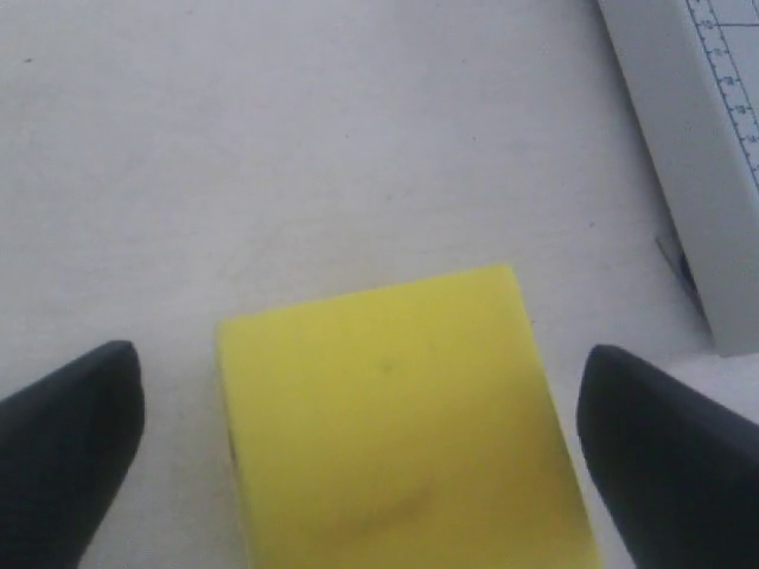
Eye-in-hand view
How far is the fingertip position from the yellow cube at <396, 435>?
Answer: 1.9 centimeters.
